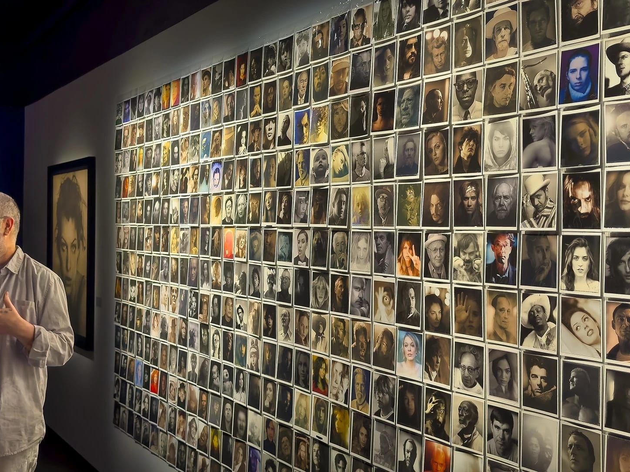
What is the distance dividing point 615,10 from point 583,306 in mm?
763

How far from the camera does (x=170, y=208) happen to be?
4.12 meters

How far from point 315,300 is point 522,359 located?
103cm

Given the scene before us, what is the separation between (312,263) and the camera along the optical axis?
2855 mm

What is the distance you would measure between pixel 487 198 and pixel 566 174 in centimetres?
27

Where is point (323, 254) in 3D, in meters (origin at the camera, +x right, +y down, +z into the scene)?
(0.03, 0.07, 2.79)

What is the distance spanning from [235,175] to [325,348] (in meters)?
1.10

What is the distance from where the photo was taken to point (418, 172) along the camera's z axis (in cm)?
234

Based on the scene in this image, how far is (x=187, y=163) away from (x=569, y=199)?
99.7 inches

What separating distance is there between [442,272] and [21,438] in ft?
6.62

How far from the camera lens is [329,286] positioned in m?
2.76

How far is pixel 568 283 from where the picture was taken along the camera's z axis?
1874 mm

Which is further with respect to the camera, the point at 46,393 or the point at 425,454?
the point at 46,393

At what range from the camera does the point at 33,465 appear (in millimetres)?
3123

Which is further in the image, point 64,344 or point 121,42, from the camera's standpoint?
point 121,42

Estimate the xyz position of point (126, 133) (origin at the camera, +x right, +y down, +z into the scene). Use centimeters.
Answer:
(-135, -73, 479)

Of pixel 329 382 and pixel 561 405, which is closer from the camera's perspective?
pixel 561 405

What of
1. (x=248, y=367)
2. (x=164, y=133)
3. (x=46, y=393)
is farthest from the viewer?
(x=46, y=393)

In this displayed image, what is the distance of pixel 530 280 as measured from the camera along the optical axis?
1.97 metres

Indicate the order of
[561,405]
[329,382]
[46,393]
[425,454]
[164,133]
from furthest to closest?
[46,393] → [164,133] → [329,382] → [425,454] → [561,405]

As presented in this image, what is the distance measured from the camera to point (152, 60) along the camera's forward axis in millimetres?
4429

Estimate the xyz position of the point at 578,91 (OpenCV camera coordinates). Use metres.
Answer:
(0.70, -0.38, 1.85)

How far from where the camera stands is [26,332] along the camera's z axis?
9.24ft
